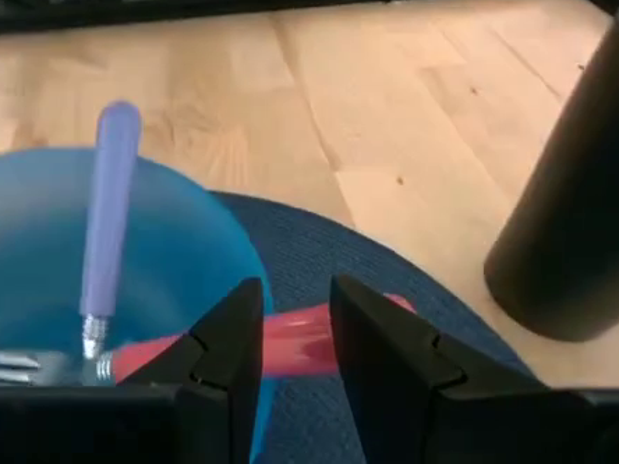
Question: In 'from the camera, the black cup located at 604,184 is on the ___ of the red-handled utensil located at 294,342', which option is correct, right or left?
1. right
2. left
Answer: 1

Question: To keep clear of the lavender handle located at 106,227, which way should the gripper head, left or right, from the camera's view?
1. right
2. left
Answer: 1

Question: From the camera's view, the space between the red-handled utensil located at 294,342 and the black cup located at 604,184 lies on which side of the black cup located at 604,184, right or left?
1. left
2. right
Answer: 1

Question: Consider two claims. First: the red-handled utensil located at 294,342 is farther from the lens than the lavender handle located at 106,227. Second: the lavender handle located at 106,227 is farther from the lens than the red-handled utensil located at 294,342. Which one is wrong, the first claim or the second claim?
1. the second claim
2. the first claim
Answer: 2

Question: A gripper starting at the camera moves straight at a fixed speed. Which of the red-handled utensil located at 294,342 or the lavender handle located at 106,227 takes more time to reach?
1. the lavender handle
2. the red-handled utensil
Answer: 1

